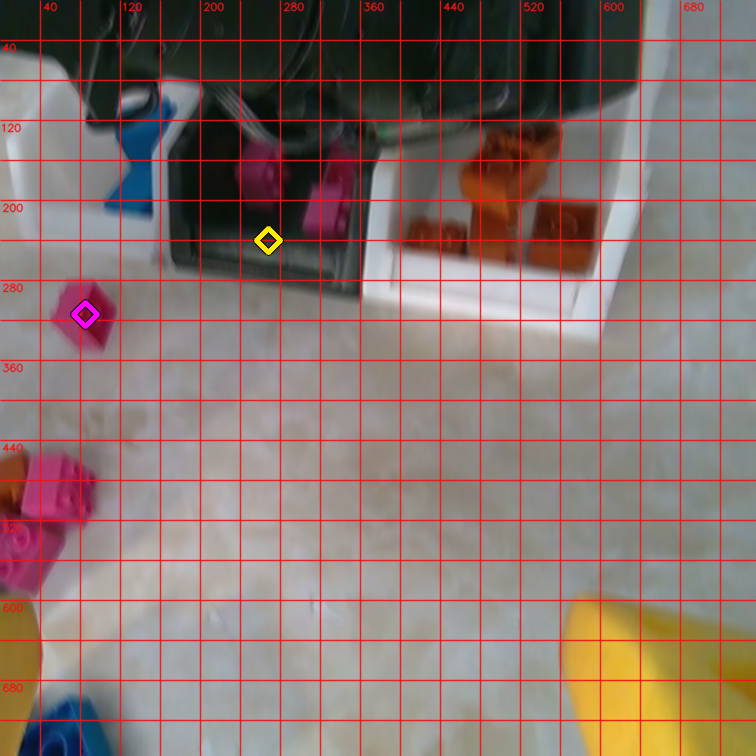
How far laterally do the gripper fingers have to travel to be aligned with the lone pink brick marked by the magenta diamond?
12.9 centimeters left

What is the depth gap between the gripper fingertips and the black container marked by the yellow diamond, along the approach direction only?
~28.4 centimeters

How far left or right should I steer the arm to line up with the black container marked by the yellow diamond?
1.6 centimeters left

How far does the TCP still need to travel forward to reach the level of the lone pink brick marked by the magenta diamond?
~29.8 centimeters

